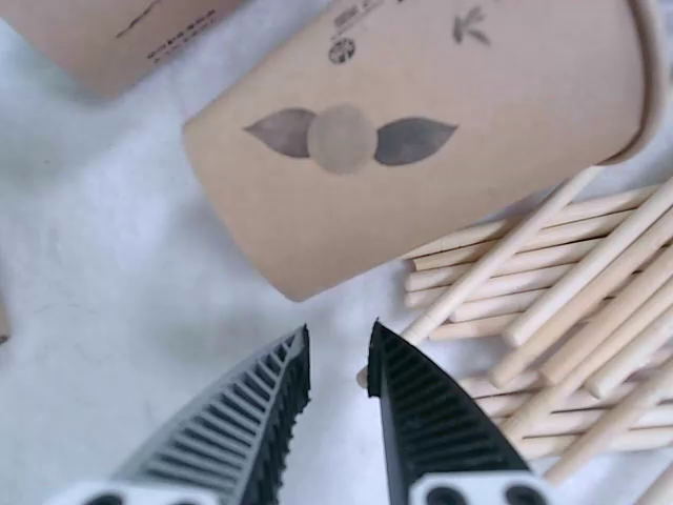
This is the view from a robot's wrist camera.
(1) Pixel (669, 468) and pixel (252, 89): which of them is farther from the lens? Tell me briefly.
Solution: The more distant is pixel (669, 468).
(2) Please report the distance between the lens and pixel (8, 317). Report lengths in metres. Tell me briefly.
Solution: Close to 0.148 m.
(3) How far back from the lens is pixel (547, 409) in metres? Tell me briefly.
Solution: 0.132 m from the camera.
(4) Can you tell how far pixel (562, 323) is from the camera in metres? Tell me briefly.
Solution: Its depth is about 0.135 m.
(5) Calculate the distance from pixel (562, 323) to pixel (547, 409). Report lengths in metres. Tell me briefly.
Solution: approx 0.024 m
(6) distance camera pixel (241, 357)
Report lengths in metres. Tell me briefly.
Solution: 0.141 m, roughly.
